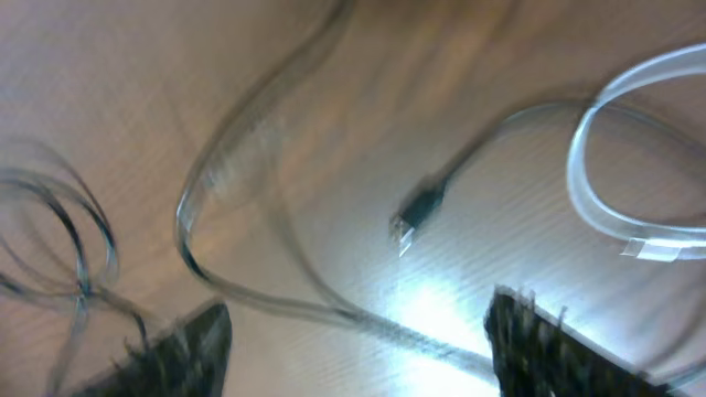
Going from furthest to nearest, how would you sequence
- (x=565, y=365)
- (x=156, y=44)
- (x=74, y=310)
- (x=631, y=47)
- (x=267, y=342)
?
1. (x=74, y=310)
2. (x=267, y=342)
3. (x=156, y=44)
4. (x=631, y=47)
5. (x=565, y=365)

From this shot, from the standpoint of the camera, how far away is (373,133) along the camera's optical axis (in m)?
0.231

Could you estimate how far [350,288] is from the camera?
261mm

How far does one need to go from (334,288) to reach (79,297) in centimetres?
26.6

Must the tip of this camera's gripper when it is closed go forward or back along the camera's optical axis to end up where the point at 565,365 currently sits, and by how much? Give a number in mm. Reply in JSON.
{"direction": "back", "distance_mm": 34}

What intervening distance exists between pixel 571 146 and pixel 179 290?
31.3 cm

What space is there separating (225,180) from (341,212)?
9.3cm

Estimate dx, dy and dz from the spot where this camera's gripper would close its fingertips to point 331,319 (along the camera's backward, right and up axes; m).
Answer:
(-0.176, -0.014, -0.058)

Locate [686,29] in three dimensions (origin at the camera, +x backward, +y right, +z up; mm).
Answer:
(-176, 167, 83)

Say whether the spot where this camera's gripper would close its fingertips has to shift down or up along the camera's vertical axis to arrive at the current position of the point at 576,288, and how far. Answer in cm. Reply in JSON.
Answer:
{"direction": "down", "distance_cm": 2.1}

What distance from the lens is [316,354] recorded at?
0.282 m

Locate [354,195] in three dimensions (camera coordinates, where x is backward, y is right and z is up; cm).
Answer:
(-24.4, 0.3, 0.1)

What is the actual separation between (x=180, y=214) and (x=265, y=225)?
77mm

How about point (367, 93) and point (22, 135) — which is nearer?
point (367, 93)

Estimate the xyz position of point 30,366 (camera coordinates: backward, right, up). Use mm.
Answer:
(-393, -353, -188)

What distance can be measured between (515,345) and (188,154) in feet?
0.861

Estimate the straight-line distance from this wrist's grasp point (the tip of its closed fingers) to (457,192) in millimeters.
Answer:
151

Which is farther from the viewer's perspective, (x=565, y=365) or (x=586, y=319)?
(x=586, y=319)

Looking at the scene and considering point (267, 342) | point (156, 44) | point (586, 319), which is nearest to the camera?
point (586, 319)

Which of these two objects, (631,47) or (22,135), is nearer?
(631,47)

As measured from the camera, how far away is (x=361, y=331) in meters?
0.266

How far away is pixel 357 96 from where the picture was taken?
22.9 cm

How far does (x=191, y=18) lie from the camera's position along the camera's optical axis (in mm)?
249

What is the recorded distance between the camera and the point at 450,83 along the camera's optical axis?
0.212 meters

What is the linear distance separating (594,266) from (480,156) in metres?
0.094

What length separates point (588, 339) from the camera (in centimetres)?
22.1

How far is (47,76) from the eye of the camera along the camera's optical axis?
295 millimetres
